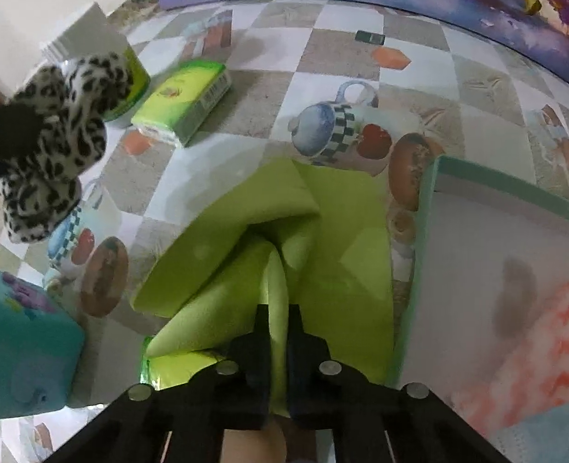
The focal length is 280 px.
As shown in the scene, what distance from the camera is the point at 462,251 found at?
4.92 inches

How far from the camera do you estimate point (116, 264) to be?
0.152 m

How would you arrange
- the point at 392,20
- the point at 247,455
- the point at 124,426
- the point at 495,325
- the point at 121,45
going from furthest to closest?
1. the point at 392,20
2. the point at 121,45
3. the point at 495,325
4. the point at 247,455
5. the point at 124,426

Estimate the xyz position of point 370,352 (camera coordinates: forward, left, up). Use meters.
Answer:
(0.115, -0.040, -0.055)

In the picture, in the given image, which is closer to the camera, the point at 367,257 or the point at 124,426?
the point at 124,426

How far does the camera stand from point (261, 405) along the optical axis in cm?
6.5

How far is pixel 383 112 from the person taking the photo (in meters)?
0.163

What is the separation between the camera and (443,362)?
10.9cm

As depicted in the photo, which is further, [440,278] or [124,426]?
[440,278]

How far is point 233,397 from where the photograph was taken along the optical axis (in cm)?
6.8

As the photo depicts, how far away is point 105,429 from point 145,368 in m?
0.065

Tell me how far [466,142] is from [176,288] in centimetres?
18.6

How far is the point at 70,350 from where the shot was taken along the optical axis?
0.122 m

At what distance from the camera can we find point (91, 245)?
159 millimetres

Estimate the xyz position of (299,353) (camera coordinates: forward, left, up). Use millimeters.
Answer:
(86, -5, -40)

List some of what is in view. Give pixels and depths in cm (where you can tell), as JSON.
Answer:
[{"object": "green cloth", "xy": [269, 236], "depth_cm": 12.4}, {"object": "tray", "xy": [425, 236], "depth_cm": 10.3}, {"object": "zigzag cloth", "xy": [567, 328]}]

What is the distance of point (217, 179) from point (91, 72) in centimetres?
10.3

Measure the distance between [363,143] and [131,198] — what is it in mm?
151
